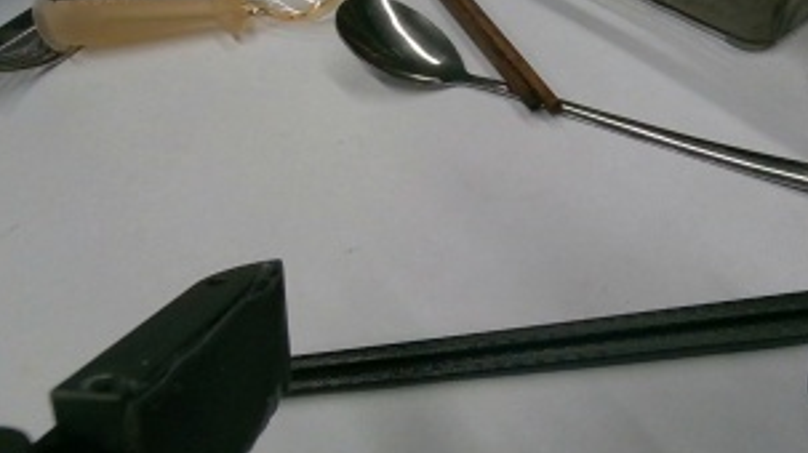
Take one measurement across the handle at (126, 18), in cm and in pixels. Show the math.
Physical span: about 8.0 cm
Edge pixels: (36, 25), (246, 10)
Apparent span = sqrt((246 - 36)^2 + (25 - 10)^2) = 211 px
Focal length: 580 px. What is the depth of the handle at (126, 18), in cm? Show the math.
Depth = focal length * physical span / apparent span = 580 * 8.0 / 211 = 22.0 cm
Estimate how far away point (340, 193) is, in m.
0.181
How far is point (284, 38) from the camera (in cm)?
23.5
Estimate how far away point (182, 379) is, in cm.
6.2
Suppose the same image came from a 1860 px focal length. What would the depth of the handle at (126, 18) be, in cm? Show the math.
Depth = focal length * physical span / apparent span = 1860 * 8.0 / 211 = 70.5 cm
